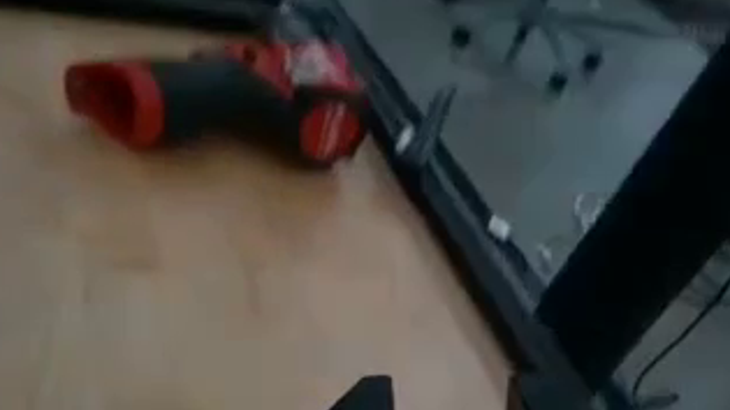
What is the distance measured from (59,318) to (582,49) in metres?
3.032

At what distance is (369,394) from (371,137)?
0.455 meters

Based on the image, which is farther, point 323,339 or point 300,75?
point 300,75

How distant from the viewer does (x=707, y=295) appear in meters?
2.026

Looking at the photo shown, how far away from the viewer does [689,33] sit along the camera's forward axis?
3.900 m

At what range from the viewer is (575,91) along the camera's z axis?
2.839 m

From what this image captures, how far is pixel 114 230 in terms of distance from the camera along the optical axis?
0.390 m

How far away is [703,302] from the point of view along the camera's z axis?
2.003m

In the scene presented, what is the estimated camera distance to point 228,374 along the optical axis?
342 millimetres

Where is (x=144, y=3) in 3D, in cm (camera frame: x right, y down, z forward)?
(-15.7, -14.2, 55.4)

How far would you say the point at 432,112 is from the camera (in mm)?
531

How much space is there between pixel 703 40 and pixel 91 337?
411.2 cm

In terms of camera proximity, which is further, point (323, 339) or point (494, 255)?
point (494, 255)

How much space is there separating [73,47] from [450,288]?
290 mm

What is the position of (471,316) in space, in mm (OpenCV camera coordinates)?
(62, 65, 433)

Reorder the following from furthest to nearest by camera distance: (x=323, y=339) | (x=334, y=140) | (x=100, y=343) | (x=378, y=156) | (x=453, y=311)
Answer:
(x=378, y=156) → (x=334, y=140) → (x=453, y=311) → (x=323, y=339) → (x=100, y=343)

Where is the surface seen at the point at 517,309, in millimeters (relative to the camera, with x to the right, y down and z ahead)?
(87, 59, 421)

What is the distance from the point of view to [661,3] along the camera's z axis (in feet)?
13.472

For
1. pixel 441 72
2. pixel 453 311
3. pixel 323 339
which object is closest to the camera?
pixel 323 339

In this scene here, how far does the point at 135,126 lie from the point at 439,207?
187mm

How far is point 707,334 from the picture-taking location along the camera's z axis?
190.9 centimetres

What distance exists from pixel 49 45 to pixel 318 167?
0.621 ft

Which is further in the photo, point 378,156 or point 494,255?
point 378,156
